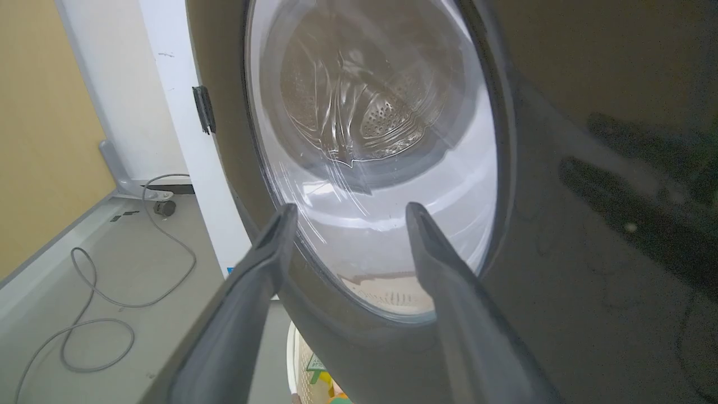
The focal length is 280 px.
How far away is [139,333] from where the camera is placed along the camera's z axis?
58.5 cm

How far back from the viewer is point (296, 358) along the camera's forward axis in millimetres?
408

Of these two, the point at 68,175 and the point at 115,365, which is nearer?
the point at 115,365

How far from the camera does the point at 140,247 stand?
81.5 centimetres

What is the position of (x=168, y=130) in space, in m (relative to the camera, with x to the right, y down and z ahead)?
(-0.639, -0.218, 0.922)

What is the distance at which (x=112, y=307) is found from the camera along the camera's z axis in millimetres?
636

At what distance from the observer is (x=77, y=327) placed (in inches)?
23.23

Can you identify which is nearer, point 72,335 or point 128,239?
point 72,335

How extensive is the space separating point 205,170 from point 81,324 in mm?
538

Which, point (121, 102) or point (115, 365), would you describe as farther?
point (121, 102)

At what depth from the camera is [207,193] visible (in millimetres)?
466

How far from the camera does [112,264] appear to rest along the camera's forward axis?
754mm

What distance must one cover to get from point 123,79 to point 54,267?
0.591 m

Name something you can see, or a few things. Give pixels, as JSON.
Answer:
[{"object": "door", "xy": [561, 225]}]

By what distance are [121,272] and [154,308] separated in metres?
0.198

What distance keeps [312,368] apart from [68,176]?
893mm

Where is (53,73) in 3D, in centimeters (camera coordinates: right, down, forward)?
(-83.2, -33.4, 70.3)

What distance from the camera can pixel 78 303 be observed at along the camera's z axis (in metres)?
0.642
